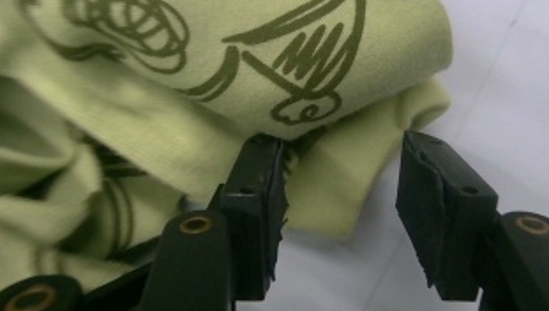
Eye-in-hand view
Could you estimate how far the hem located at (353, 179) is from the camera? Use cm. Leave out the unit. 9.8
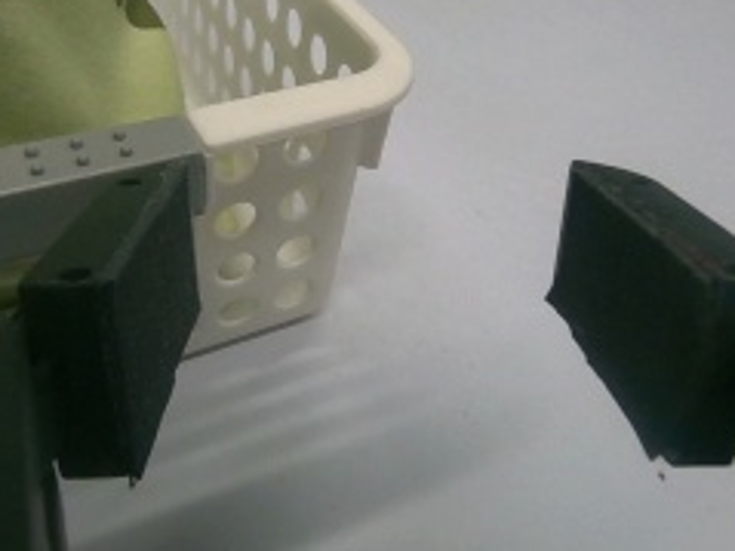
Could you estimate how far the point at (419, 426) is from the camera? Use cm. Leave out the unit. 16.0
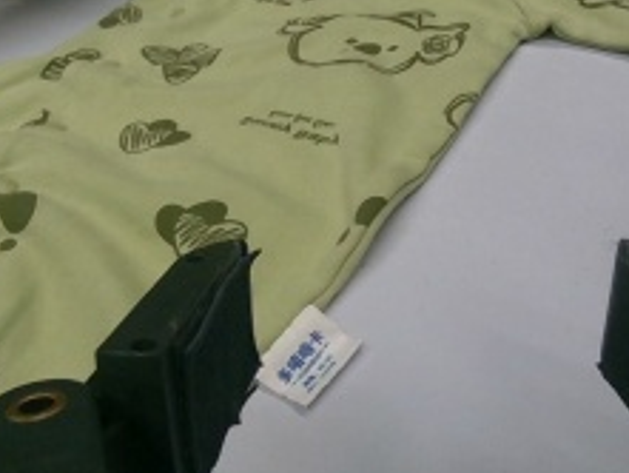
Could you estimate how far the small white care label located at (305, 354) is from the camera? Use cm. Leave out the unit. 16.9
